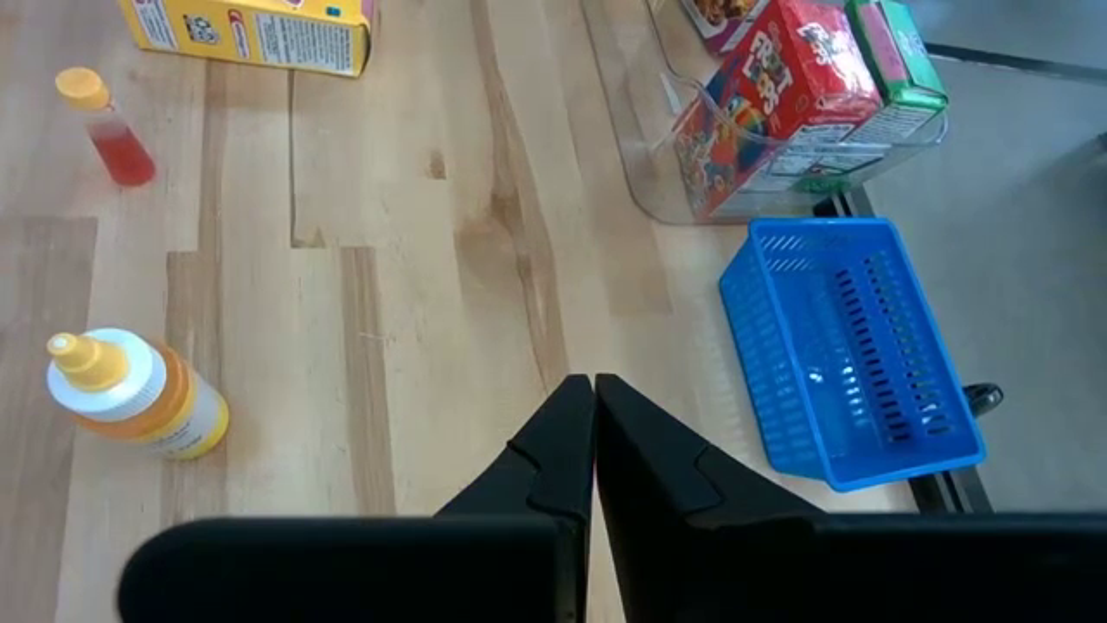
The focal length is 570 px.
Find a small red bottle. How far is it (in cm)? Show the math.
Location: (125, 156)
Edges: (71, 70), (141, 183)
Apparent span = sqrt((141 - 71)^2 + (183 - 70)^2) = 133 px
Real span ≈ 6.4 cm
Distance = focal length * real span / apparent span = 570 * 6.4 / 133 = 27.4 cm
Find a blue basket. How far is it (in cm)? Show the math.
Location: (867, 424)
Edges: (746, 376), (932, 322)
Apparent span = sqrt((932 - 746)^2 + (376 - 322)^2) = 194 px
Real span ≈ 11.6 cm
Distance = focal length * real span / apparent span = 570 * 11.6 / 194 = 34.1 cm
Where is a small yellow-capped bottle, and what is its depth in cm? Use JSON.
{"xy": [140, 398], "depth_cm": 17.8}
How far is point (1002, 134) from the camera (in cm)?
175.8
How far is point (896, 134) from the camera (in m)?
0.32
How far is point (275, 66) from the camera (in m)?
0.34
